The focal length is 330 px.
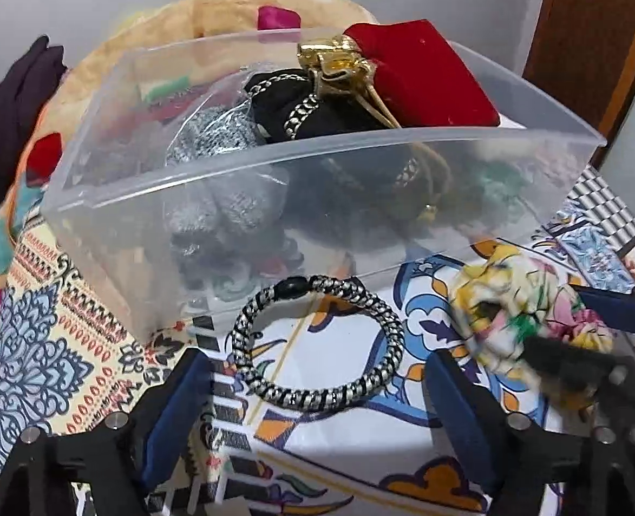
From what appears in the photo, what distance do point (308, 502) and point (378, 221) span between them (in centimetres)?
10.2

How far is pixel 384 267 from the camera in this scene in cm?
15.1

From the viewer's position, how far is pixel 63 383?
104 mm

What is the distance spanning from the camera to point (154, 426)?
2.71 inches

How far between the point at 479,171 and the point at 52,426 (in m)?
0.201

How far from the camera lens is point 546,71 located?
4.680ft

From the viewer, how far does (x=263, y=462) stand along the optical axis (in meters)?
0.097

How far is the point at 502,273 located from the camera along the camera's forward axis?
4.88 inches

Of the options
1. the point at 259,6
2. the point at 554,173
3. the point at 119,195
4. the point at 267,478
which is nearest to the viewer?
the point at 119,195

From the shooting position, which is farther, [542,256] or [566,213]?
[566,213]

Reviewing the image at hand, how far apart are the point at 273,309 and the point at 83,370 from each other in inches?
3.51

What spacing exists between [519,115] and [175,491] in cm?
27.6

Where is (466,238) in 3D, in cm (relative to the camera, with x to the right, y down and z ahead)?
(7.6, -1.0, 15.8)

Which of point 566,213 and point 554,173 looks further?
point 566,213

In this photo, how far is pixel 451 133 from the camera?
0.096 m

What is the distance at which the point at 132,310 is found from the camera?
105 millimetres

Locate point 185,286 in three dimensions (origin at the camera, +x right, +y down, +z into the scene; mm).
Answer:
(-46, 10, 110)
